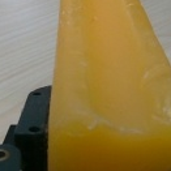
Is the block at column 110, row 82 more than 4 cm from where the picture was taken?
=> yes
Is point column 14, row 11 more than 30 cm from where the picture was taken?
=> yes
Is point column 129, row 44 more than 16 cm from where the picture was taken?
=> no
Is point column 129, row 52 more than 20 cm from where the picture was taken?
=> no
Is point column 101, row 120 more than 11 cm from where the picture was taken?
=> no
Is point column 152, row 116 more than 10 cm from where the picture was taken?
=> no
